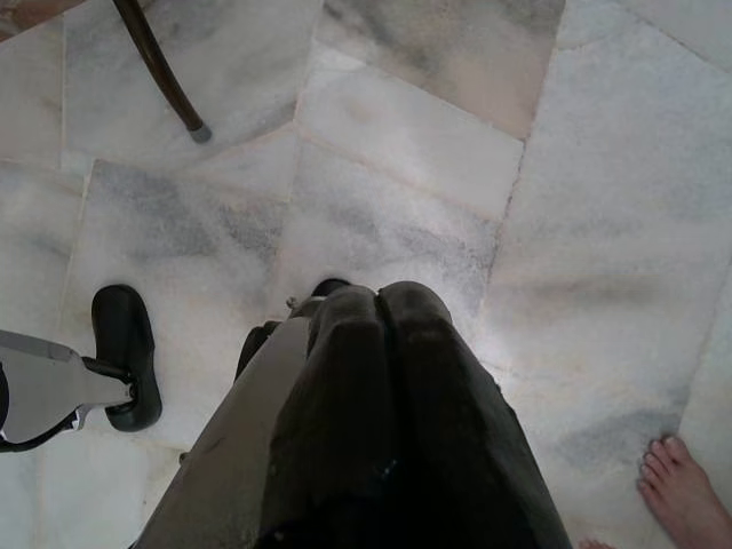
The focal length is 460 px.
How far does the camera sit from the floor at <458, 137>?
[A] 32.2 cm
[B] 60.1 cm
B
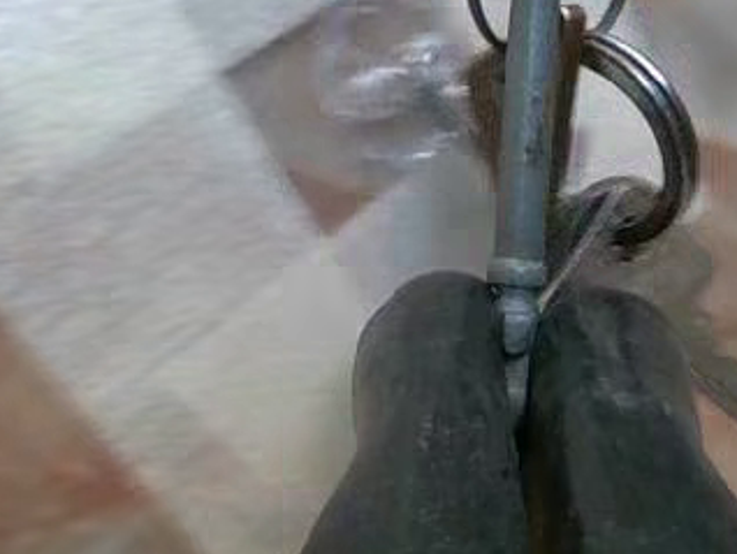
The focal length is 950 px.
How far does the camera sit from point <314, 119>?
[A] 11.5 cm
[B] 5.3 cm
A
